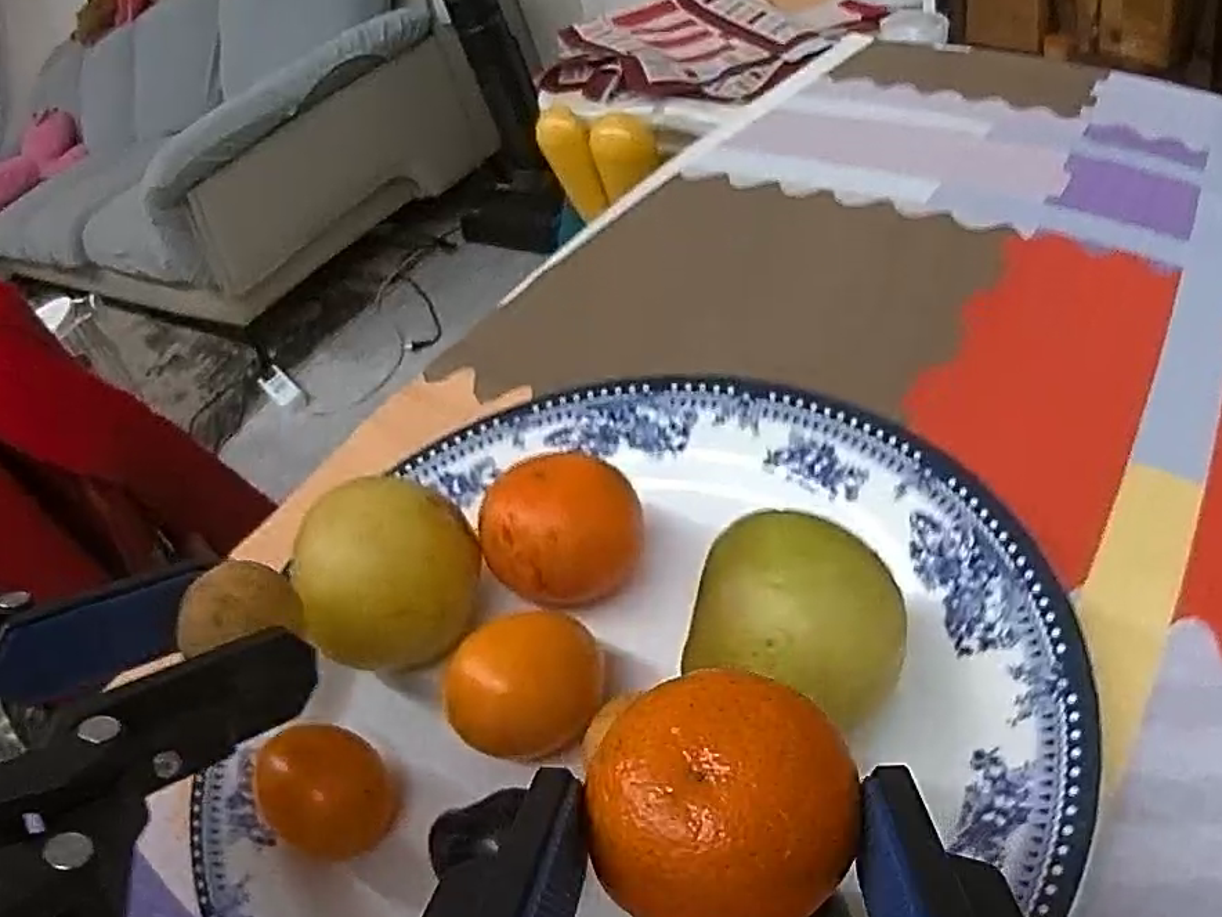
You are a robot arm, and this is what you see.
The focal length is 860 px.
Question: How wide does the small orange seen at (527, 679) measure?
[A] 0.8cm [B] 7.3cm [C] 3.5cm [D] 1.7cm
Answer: [C] 3.5cm

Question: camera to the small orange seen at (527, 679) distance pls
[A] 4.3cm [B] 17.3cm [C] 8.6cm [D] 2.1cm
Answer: [B] 17.3cm

